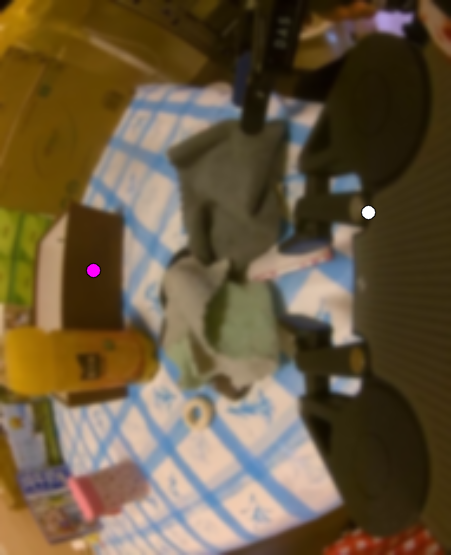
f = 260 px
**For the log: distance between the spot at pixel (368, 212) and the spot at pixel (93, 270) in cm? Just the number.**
42.3

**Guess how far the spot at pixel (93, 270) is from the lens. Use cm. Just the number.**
39.8

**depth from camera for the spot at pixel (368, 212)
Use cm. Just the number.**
5.6

